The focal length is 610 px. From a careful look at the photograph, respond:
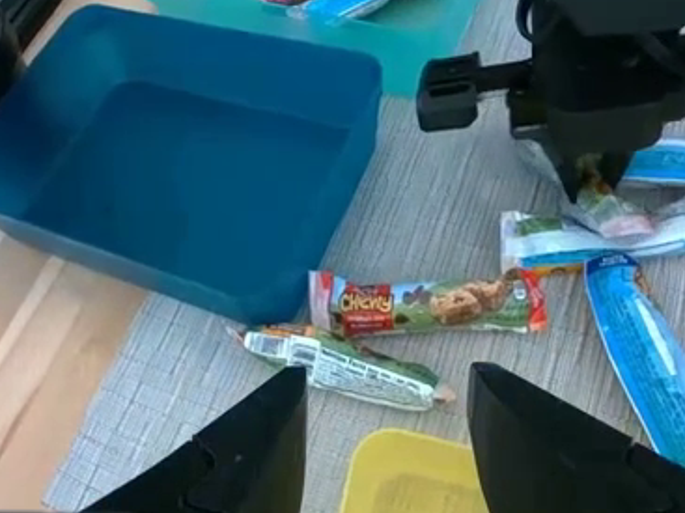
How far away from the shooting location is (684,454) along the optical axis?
30.8 centimetres

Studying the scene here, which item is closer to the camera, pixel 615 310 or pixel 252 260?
pixel 615 310

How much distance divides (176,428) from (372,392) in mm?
123

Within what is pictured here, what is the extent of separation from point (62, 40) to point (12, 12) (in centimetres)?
14.3

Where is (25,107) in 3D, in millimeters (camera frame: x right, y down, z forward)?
(-234, -110, 436)

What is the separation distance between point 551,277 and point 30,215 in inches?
14.81

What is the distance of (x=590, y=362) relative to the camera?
1.148 feet

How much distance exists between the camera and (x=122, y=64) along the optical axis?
1.644 feet

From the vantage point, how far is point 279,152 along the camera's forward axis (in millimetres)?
454

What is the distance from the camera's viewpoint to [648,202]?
0.397 meters

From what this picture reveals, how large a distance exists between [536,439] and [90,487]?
0.341 meters

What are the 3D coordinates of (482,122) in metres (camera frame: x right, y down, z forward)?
(0.100, -0.096, 0.446)

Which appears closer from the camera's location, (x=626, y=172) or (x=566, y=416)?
(x=566, y=416)

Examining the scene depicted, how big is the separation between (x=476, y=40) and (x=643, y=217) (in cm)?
20.5

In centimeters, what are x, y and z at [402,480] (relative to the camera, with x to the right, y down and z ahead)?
(3.2, 12.2, 32.4)

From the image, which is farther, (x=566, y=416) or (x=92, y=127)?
(x=92, y=127)

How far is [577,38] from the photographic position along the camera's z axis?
0.281m

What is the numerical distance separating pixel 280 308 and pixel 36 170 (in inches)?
9.61

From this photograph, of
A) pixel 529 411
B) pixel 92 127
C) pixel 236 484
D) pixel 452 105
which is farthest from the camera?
pixel 92 127

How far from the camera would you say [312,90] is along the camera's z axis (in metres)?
0.439

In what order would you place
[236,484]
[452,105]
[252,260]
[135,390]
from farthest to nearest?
1. [252,260]
2. [135,390]
3. [452,105]
4. [236,484]

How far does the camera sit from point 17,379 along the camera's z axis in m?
0.386

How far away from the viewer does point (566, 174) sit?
0.366 metres
